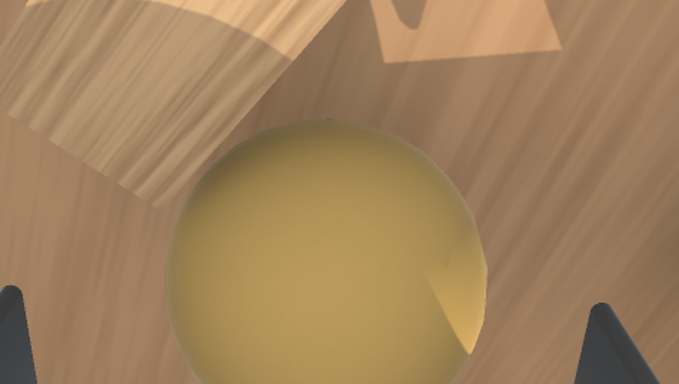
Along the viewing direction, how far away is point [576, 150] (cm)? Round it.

14 centimetres

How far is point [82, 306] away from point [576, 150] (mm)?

113 millimetres

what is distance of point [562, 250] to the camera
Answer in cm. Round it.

15 centimetres

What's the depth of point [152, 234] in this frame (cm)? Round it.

15 centimetres

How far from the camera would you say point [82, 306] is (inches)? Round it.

6 inches

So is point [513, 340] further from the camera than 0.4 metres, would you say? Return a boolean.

False

